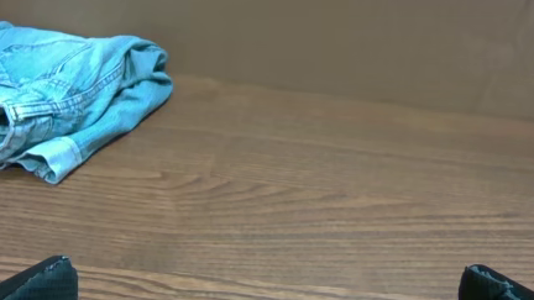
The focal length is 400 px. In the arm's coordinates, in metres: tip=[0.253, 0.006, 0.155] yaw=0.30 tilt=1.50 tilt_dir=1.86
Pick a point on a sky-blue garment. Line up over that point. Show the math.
Sky-blue garment: pixel (26, 94)
Going straight down, the gripper lands: below the picture
Error right in the picture ≈ -0.203 m
Error up in the picture ≈ 0.257 m
Picture right, in the arm's axes = (cos(yaw), sin(yaw)) = (cos(0.30), sin(0.30)) = (0.955, 0.296)
Picture up, in the arm's axes = (-sin(yaw), cos(yaw)) = (-0.296, 0.955)
Move = error right × picture right + error up × picture up = -0.203 × (0.955, 0.296) + 0.257 × (-0.296, 0.955) = (-0.270, 0.185) m
Target = tip + move = (0.253, 0.006) + (-0.270, 0.185) = (-0.017, 0.191) m
Length of the move = √((-0.270)² + 0.185²) = 0.327 m
Lined up before moving (within 0.02 m)? 0.327 ≥ 0.02, so no
